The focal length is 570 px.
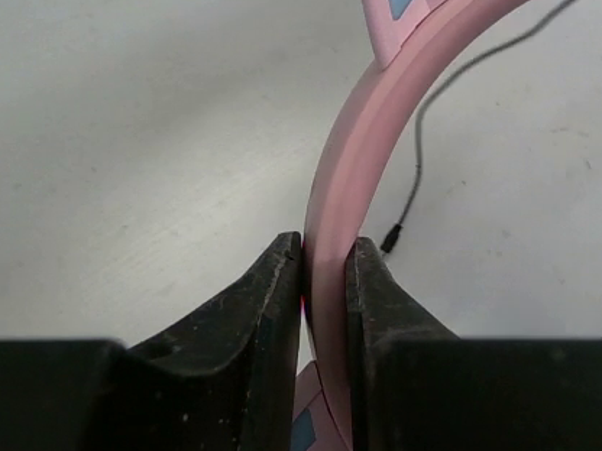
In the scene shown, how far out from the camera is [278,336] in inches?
4.02

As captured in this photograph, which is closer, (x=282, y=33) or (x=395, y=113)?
(x=395, y=113)

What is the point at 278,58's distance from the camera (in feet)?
1.258

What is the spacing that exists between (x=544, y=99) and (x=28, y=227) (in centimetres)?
37.6

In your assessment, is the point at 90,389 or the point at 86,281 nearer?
the point at 90,389

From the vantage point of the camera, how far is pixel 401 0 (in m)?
0.121

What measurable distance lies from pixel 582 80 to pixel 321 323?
0.412 meters

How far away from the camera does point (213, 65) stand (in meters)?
0.371

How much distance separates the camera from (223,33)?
377 millimetres

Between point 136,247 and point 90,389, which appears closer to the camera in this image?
point 90,389

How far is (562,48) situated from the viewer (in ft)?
1.467

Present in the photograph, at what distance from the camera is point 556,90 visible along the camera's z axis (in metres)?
0.438

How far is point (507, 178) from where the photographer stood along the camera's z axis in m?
0.412

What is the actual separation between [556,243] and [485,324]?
0.088 m

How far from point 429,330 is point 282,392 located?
0.036 metres

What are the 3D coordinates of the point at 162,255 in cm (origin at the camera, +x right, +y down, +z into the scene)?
(-8.1, 1.7, 34.4)

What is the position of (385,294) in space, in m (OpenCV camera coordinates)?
(0.015, 0.012, 0.102)
